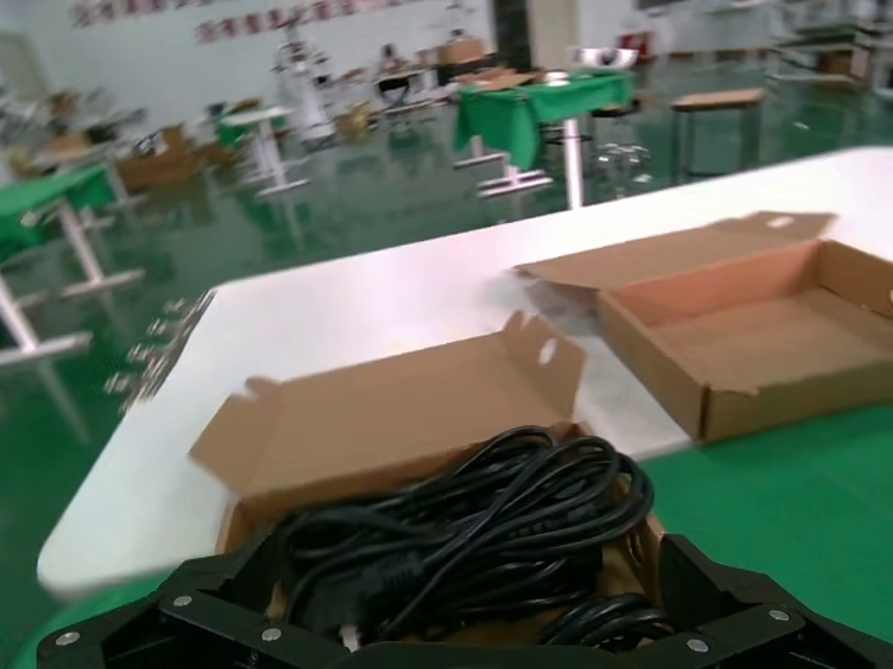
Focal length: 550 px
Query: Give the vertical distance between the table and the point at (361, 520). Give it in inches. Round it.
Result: 2 inches.
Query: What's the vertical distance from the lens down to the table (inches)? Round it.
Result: 11 inches.
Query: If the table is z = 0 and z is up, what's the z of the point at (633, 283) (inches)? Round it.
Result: 2 inches.
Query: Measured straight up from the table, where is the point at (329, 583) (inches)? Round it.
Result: 2 inches.
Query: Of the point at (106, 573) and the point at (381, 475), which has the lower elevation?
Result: The point at (106, 573).
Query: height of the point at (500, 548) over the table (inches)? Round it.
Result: 2 inches.
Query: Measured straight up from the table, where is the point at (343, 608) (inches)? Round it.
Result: 2 inches.
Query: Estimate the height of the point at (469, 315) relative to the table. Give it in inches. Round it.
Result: 0 inches.
